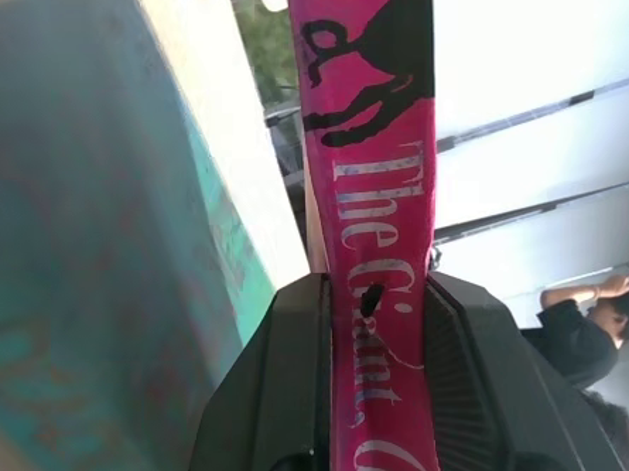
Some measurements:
**Question:** What distance separates pixel (x=252, y=350) from the camera?
1. 8 cm 2. 2 cm 3. 4 cm
**Answer:** 1

**Question:** What's the depth of pixel (x=281, y=303) in this frame?
1. 15 cm 2. 8 cm
**Answer:** 2

**Question:** Estimate how far pixel (x=281, y=303) lies from pixel (x=252, y=350) in the physical scene. No need to be exact.
**Answer:** 1 cm

**Question:** Depth estimate for pixel (x=263, y=393), please.
1. 20 cm 2. 7 cm 3. 12 cm 4. 4 cm
**Answer:** 2

